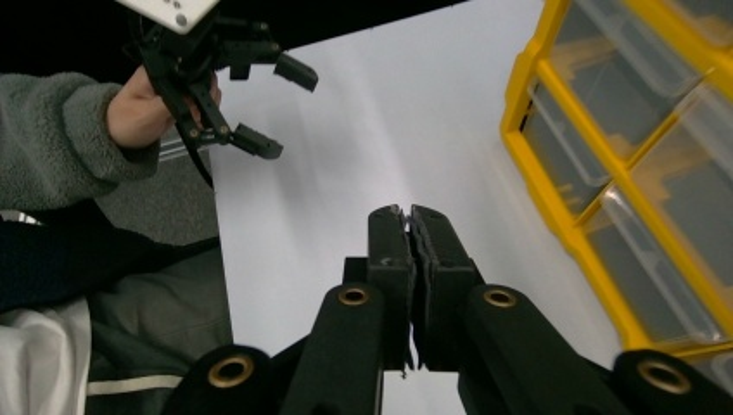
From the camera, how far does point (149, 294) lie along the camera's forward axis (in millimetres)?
470

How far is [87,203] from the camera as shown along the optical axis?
20.13 inches

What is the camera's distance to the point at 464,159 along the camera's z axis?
42.6 centimetres

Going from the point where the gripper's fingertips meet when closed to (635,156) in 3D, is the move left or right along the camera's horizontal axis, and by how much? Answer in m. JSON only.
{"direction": "right", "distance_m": 0.173}

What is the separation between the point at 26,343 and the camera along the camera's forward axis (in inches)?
14.10

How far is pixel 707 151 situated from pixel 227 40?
1.143 feet

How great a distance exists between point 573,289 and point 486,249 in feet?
0.27

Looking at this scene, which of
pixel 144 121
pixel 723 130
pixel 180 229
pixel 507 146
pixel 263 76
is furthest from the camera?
pixel 180 229

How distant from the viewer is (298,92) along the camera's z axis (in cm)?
50.2

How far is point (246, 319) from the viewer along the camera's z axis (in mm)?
359

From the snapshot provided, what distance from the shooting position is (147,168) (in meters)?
0.39

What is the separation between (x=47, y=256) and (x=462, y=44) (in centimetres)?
58.4

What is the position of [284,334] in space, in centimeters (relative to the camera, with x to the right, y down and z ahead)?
(-7.6, 11.9, 35.0)

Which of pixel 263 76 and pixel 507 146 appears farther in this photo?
pixel 263 76

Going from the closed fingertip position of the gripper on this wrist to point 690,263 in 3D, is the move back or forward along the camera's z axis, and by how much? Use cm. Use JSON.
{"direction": "forward", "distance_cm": 11.9}

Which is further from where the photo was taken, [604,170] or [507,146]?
[507,146]

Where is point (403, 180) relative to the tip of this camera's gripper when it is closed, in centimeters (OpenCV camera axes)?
(3.3, -3.6, 30.7)

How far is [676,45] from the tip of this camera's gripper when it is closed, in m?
0.20

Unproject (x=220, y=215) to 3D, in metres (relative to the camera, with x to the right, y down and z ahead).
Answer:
(-0.161, 0.009, 0.416)

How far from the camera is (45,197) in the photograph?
368 millimetres

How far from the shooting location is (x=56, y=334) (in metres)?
0.38

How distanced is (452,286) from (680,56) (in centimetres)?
21.9

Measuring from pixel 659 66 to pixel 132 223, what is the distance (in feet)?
4.42

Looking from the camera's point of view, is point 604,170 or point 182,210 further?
point 182,210

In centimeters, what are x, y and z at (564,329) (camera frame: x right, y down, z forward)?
(17.4, 10.7, 32.8)

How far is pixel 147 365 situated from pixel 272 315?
0.617 feet

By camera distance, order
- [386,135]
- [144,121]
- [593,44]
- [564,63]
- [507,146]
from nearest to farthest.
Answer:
[593,44], [564,63], [144,121], [507,146], [386,135]
